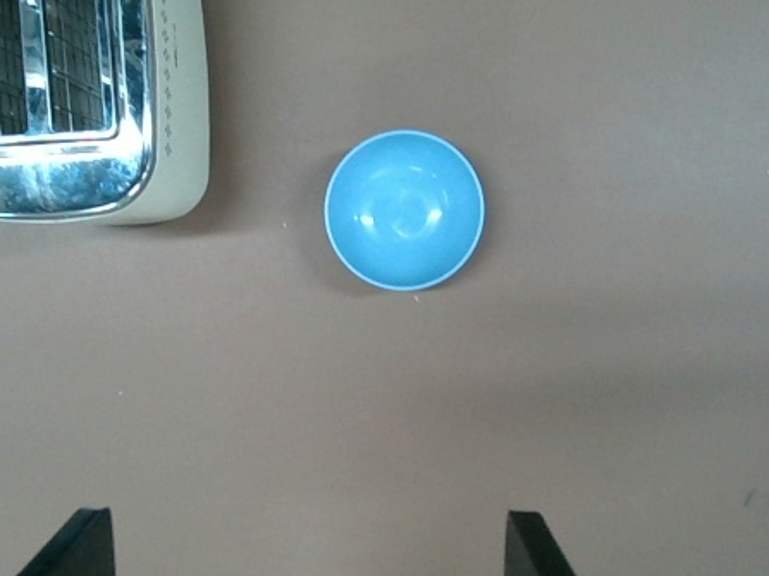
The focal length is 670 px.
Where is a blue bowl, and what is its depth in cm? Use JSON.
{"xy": [405, 193], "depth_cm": 59.7}
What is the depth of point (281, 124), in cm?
61.4
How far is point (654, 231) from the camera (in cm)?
61.1
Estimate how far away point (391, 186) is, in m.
0.596
